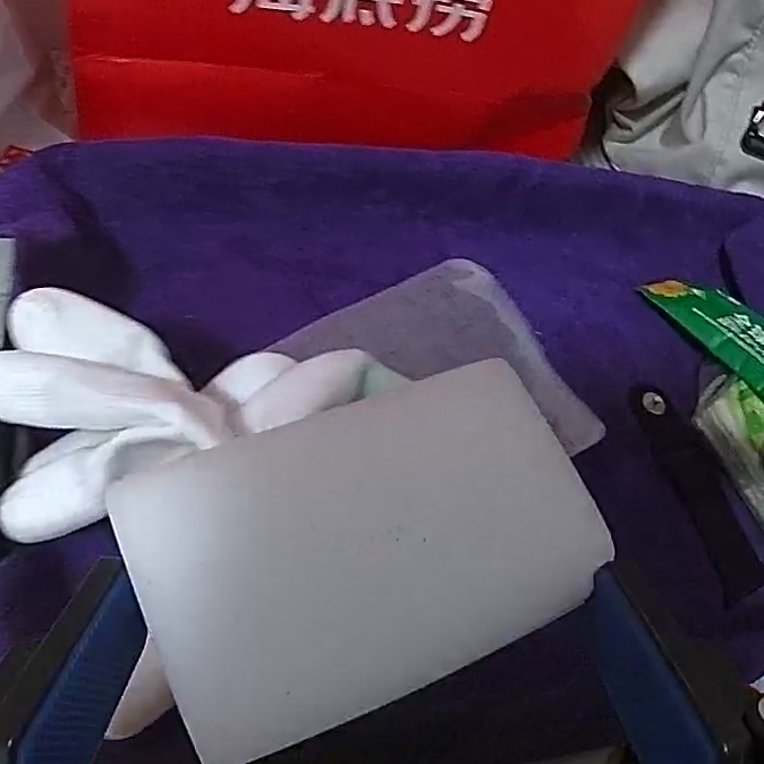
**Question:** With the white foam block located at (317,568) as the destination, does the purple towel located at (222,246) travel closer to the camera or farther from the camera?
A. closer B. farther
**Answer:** A

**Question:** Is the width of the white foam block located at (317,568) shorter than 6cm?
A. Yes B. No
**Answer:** A

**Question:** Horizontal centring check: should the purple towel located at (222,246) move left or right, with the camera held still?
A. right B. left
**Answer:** A

